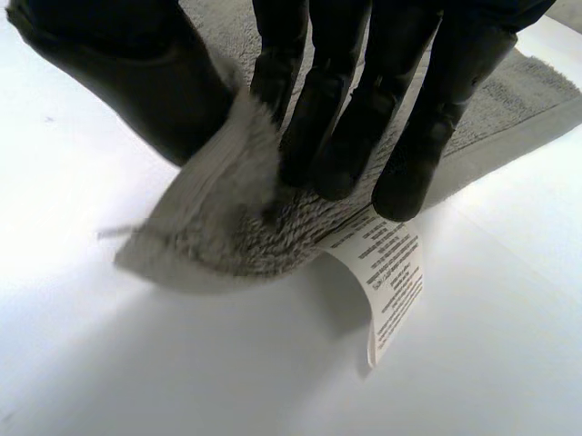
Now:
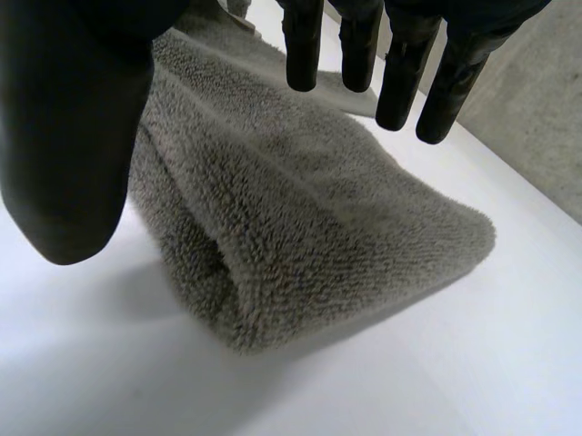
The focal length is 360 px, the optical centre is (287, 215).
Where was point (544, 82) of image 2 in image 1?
out of view
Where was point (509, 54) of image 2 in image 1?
out of view
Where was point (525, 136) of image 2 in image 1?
out of view
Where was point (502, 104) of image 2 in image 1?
out of view
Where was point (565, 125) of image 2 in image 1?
out of view
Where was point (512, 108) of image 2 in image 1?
out of view
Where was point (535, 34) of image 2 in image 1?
out of view
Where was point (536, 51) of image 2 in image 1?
out of view
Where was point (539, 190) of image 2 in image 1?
out of view
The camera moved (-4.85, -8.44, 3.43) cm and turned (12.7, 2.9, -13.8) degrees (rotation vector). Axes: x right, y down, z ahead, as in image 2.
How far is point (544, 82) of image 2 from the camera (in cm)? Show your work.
In image 1: out of view, so can't triangulate
Depth: about 55.9 cm
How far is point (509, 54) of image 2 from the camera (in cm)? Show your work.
In image 1: out of view, so can't triangulate
Depth: about 58.5 cm
